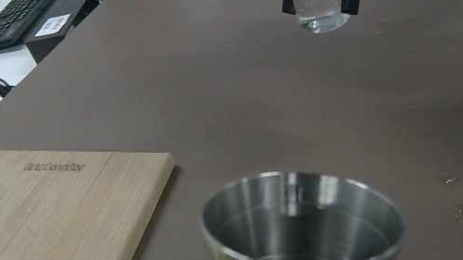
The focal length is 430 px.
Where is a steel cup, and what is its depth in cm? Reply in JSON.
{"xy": [304, 244], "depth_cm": 11.9}
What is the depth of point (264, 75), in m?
0.522
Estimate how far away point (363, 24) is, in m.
0.572
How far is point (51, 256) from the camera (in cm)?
34.5
